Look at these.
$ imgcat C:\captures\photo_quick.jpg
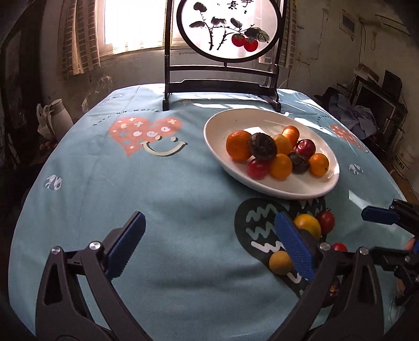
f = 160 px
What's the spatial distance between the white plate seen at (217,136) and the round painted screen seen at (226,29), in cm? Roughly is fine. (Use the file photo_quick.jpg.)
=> ~34 cm
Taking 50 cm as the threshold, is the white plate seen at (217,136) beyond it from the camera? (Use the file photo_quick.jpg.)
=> no
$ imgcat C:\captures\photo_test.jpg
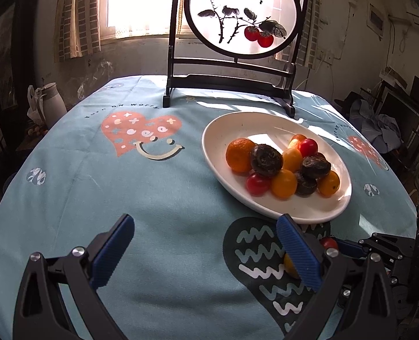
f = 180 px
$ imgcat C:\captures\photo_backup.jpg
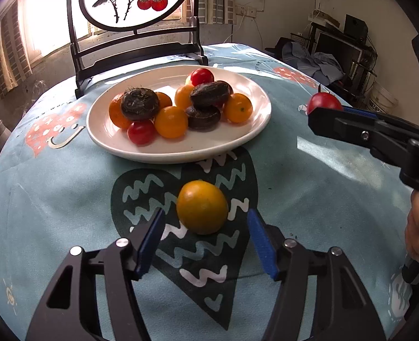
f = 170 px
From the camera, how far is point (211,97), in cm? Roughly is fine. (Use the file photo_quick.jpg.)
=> ~47 cm
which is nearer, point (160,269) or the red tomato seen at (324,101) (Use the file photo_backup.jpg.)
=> the red tomato seen at (324,101)
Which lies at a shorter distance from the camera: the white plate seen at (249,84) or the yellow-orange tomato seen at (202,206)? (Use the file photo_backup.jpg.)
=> the yellow-orange tomato
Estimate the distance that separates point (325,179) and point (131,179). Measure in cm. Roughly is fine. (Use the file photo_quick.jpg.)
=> ~30 cm
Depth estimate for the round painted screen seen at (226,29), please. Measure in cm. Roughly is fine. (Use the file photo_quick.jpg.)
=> ~33 cm
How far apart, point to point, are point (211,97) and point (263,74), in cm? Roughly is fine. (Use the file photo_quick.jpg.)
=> ~19 cm
